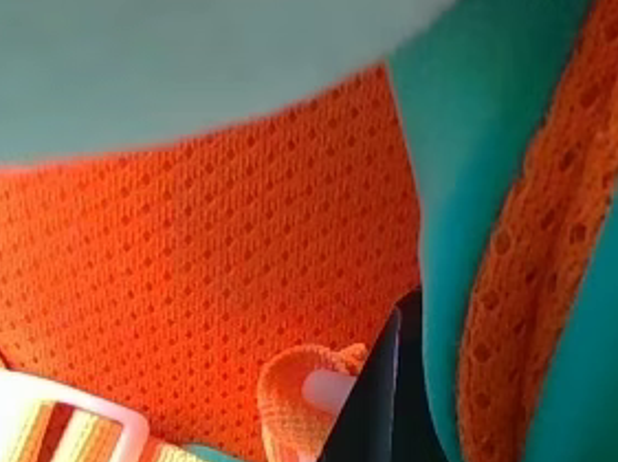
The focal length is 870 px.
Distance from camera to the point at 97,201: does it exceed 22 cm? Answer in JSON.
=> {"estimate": false}
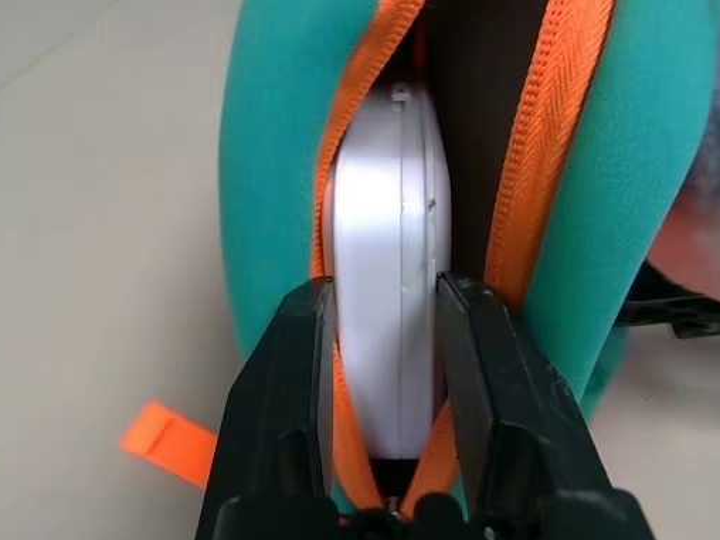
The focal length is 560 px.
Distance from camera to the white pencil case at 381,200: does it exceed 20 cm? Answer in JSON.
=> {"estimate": false}
